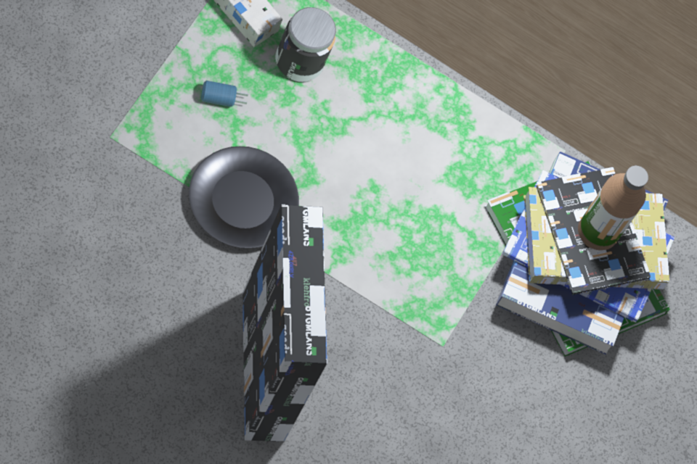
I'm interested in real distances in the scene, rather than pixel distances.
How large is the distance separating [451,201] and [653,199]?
0.286 m

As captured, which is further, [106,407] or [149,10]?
[149,10]

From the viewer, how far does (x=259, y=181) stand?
12.963 feet

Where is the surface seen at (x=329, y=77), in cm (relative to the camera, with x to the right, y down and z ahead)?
(-2.7, -22.3, 404.4)

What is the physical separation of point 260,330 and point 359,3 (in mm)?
1503

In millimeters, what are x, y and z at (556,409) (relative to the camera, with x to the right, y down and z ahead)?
(289, 248, 3909)

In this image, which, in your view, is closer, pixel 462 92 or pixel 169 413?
pixel 169 413

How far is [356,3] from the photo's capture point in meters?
5.112

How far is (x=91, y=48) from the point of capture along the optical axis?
13.080 feet

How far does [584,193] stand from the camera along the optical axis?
3.933 m

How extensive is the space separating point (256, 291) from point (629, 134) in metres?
1.515

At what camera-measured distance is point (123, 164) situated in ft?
12.879

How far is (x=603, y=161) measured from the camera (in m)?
5.086

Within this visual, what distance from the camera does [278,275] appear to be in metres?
3.606

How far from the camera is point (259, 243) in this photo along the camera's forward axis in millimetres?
3902

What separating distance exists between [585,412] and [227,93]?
2.213 feet

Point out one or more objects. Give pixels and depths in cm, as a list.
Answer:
- jar (306, 44): 393.6 cm
- book (571, 249): 389.4 cm
